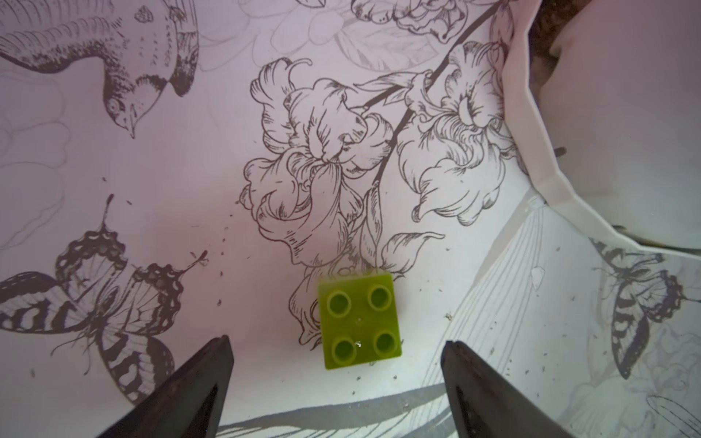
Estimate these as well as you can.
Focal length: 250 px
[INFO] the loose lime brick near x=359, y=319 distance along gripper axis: 6mm
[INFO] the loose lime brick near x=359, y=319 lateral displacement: 8mm right
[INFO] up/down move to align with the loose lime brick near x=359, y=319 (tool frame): 10mm up
